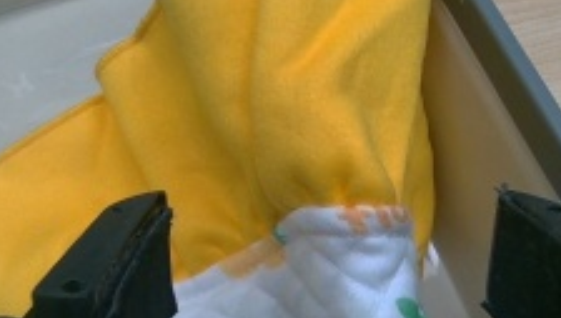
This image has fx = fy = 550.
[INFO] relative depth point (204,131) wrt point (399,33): 0.026 m
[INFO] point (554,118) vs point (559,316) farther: Point (554,118)
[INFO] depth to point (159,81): 0.164 m
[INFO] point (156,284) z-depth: 0.091 m
